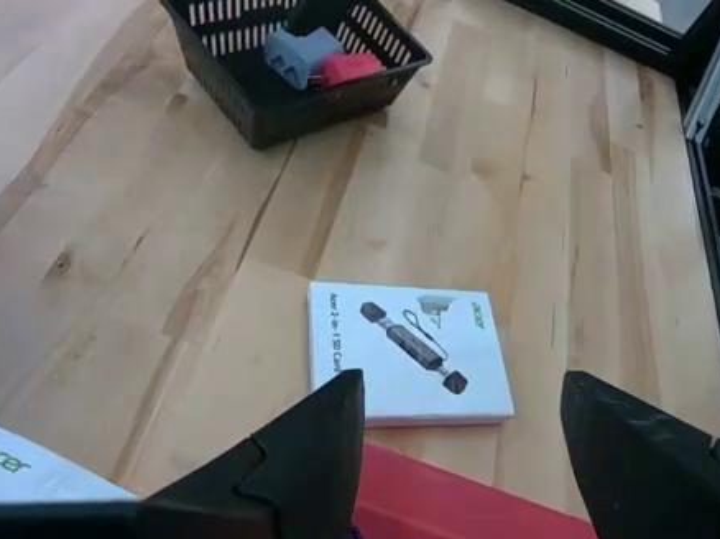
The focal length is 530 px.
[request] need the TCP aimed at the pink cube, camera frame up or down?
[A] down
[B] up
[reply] B
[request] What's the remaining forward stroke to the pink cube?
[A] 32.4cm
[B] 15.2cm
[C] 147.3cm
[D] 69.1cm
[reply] A
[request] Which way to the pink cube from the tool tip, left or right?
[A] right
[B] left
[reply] B
